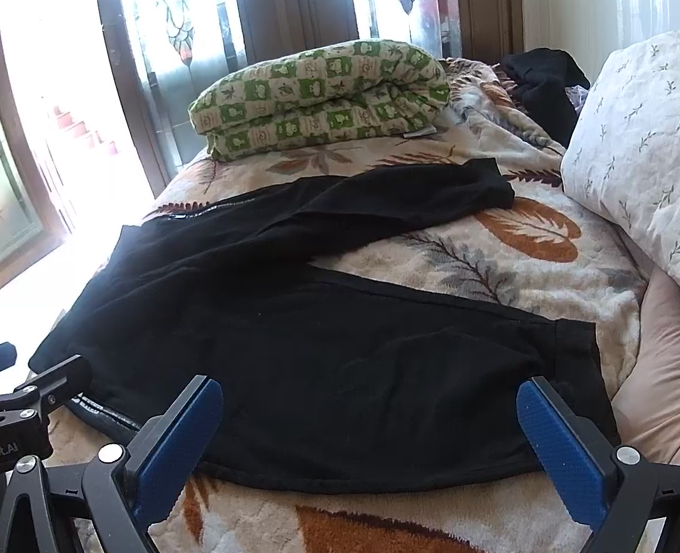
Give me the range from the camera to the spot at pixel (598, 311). About 0.246 m
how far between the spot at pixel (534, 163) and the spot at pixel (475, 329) About 0.319 m
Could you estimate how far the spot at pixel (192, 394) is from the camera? About 0.099 m
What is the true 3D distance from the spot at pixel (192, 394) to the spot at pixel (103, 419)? About 0.212 m
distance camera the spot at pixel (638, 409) About 0.174 m
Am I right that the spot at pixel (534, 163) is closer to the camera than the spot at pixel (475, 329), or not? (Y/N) N
